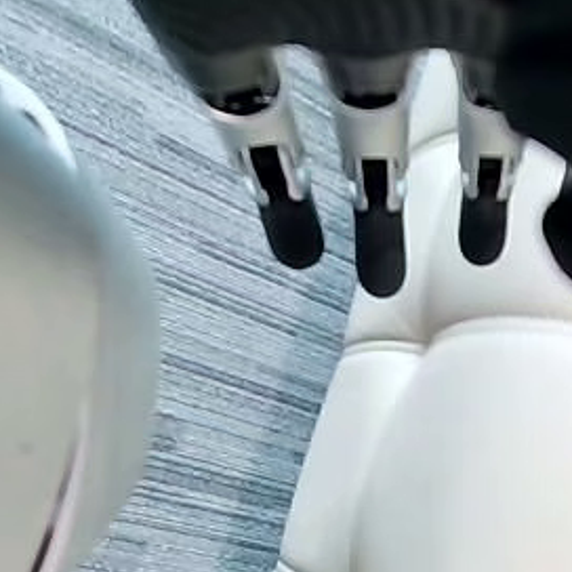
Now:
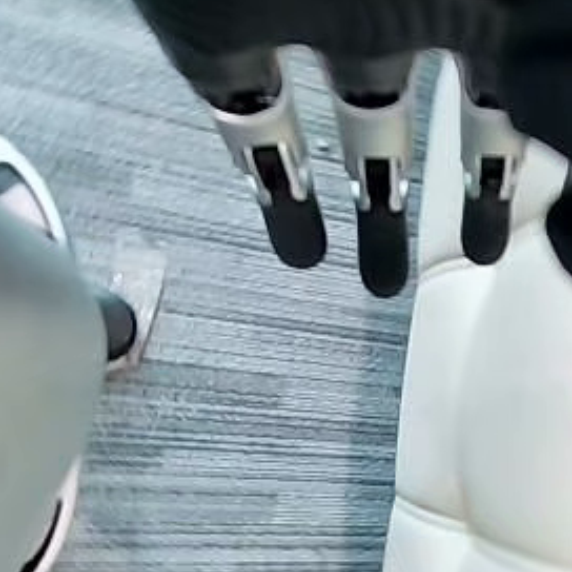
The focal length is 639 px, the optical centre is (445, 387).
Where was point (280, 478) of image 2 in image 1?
[155, 526]
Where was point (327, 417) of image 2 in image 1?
[219, 470]
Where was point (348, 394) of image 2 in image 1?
[246, 450]
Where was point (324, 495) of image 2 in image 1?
[198, 551]
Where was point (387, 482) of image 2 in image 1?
[269, 548]
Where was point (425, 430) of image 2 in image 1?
[323, 498]
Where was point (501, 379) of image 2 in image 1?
[411, 461]
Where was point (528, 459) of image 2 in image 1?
[425, 541]
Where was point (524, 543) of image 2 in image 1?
out of view
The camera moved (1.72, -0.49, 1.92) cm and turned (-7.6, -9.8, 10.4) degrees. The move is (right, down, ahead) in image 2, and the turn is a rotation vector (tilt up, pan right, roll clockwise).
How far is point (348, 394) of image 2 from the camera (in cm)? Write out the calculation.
Match in image 1: (246, 450)
Lens distortion: small
With the camera's turn undone = (246, 450) rotated by (7.6, 9.8, -10.4) degrees = (368, 388)
Parallax in x = 368 − 348 = 20 px
Pixels from centre = 368 − 445 = -77 px
Depth = (focal length × move right − pixels from centre × move ahead) / parallax = (639 × 1.72 − (-77) × 1.92) / 20 = (1099.08 − (-147.84)) / 20 = 1246.92 / 20 = 62.3 cm
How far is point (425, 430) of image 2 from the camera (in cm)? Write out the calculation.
Match in image 1: (323, 498)
Lens distortion: small
With the camera's turn undone = (323, 498) rotated by (7.6, 9.8, -10.4) degrees = (448, 421)
Parallax in x = 448 − 425 = 23 px
Pixels from centre = 448 − 445 = 3 px
Depth = (focal length × move right − pixels from centre × move ahead) / parallax = (639 × 1.72 − 3 × 1.92) / 23 = (1099.08 − 5.76) / 23 = 1093.32 / 23 = 47.5 cm
